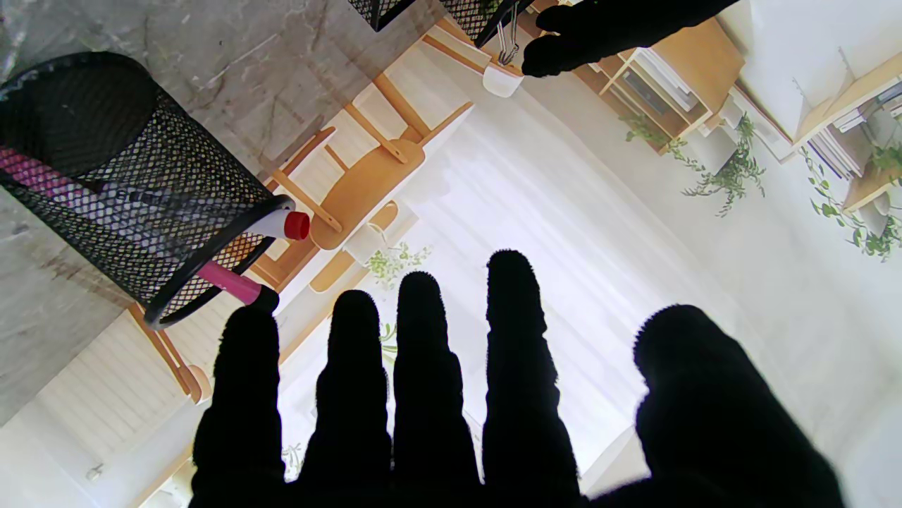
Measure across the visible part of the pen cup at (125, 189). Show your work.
Real size ≈ 7.8 cm
Edge pixels: (72, 247), (192, 118)
Size in the image = √((192 - 72)² + (247 - 118)²) = 176 px
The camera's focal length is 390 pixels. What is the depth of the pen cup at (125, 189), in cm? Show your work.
Depth = focal length × real size / size in the image = 390 × 7.8 / 176 = 17.3 cm
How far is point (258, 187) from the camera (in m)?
0.187
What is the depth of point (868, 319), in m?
0.578
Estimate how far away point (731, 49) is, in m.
0.570
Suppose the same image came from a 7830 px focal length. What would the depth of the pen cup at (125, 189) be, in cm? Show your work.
Depth = focal length × real size / size in the image = 7830 × 7.8 / 176 = 347.0 cm
